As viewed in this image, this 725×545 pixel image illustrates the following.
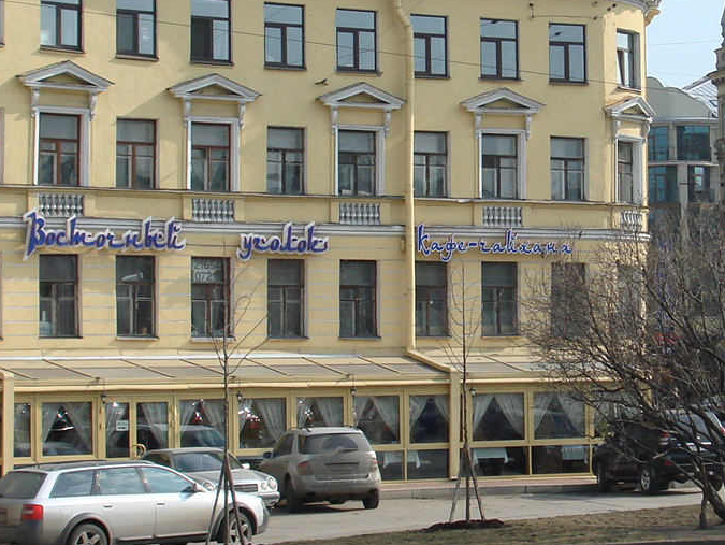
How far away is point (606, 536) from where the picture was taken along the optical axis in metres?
21.9

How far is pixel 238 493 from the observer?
976 inches

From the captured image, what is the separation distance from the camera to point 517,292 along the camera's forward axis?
40547 millimetres

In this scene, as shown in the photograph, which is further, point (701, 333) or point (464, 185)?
point (464, 185)

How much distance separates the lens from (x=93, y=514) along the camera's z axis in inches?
919

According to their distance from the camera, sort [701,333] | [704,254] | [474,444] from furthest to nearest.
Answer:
[474,444] → [704,254] → [701,333]

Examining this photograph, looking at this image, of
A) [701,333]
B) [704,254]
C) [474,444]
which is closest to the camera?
[701,333]

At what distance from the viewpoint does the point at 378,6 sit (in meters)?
40.7

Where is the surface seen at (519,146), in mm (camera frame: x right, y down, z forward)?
(4377, -3519, 41339)

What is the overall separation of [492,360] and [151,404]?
30.4ft

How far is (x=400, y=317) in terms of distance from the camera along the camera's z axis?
1576 inches

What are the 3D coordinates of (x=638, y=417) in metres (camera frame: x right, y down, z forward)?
(4.60, 2.43, 24.45)

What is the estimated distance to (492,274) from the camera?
134 feet

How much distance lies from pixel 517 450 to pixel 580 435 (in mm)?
1791

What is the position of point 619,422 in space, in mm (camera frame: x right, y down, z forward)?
(4352, 2563, 24924)

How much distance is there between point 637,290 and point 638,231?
525 inches

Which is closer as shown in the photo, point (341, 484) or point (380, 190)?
point (341, 484)

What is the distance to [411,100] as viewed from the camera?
40621mm

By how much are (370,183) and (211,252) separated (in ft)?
15.4

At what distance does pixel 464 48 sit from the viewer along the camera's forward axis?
1619 inches

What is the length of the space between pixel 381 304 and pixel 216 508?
16.8m

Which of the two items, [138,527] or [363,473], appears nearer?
[138,527]

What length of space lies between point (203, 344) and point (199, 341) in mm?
146
